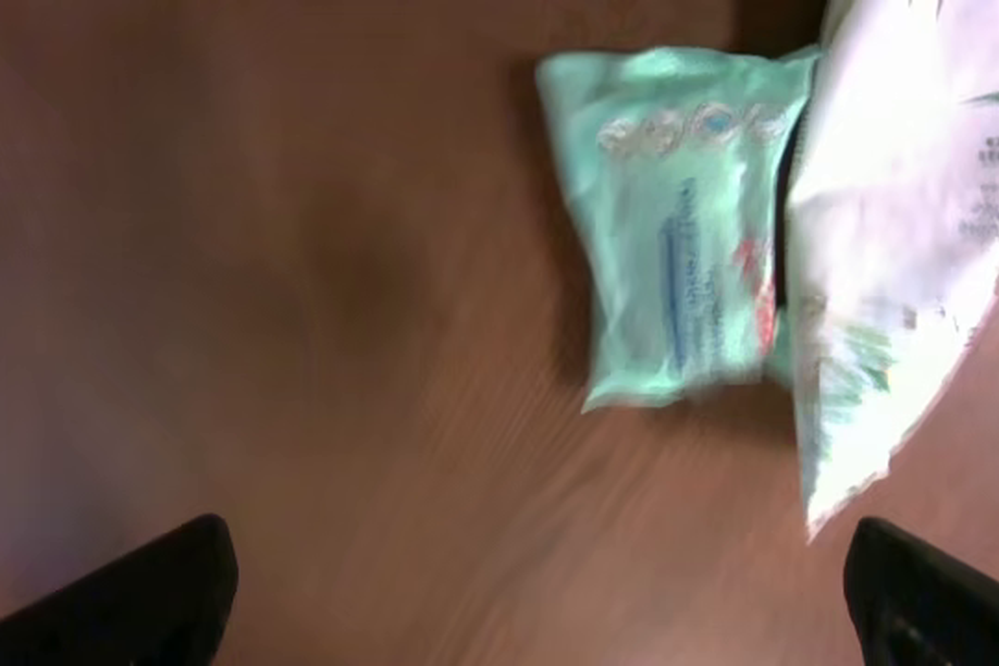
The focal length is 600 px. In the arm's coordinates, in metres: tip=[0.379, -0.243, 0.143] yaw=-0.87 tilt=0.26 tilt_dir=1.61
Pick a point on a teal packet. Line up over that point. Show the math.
Teal packet: at (674, 119)
Going straight down, the gripper lands at: (604, 340)
Offset right in the image ≈ 0.019 m
Offset up in the image ≈ 0.073 m
Image right, in the arm's axes = (cos(yaw), sin(yaw)) = (cos(-0.87), sin(-0.87)) = (0.645, -0.764)
Image up, in the arm's axes = (-sin(yaw), cos(yaw)) = (0.764, 0.645)
Move = offset right × image right + offset up × image up = 0.019 × (0.645, -0.764) + 0.073 × (0.764, 0.645) = (0.068, 0.033) m
New position = tip + move = (0.379, -0.243) + (0.068, 0.033) = (0.447, -0.210) m
Distance to move = √(0.068² + 0.033²) = 0.076 m
Lined up before moving (within 0.02 m)? 0.076 ≥ 0.02, so no
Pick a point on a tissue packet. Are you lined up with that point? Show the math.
Tissue packet: at (937, 76)
Going straight down, the gripper lands at: (604, 340)
Offset right in the image ≈ 0.087 m
Offset up in the image ≈ 0.082 m
Image right, in the arm's axes = (cos(yaw), sin(yaw)) = (cos(-0.87), sin(-0.87)) = (0.645, -0.764)
Image up, in the arm's axes = (-sin(yaw), cos(yaw)) = (0.764, 0.645)
Move = offset right × image right + offset up × image up = 0.087 × (0.645, -0.764) + 0.082 × (0.764, 0.645) = (0.119, -0.014) m
New position = tip + move = (0.379, -0.243) + (0.119, -0.014) = (0.498, -0.257) m
Distance to move = √(0.119² + (-0.014)²) = 0.120 m
Lined up (within 0.02 m)? 0.120 ≥ 0.02, so no
